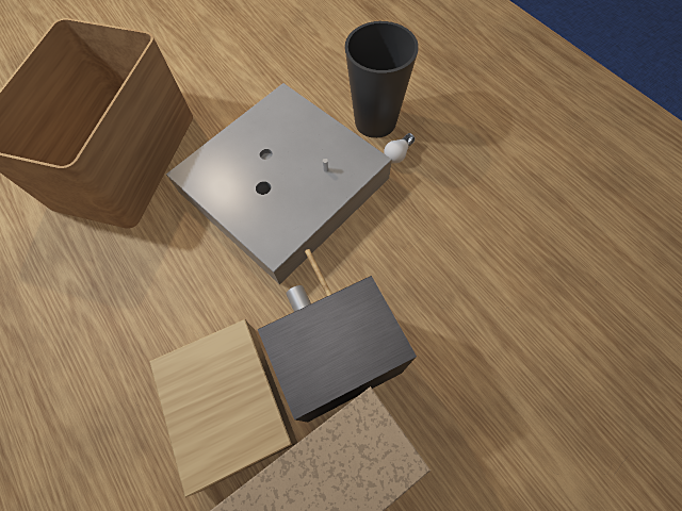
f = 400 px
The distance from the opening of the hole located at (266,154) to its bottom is 6 mm.
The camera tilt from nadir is 24°.
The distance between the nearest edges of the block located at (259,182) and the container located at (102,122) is 25 mm.
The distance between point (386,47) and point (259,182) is 184 mm.
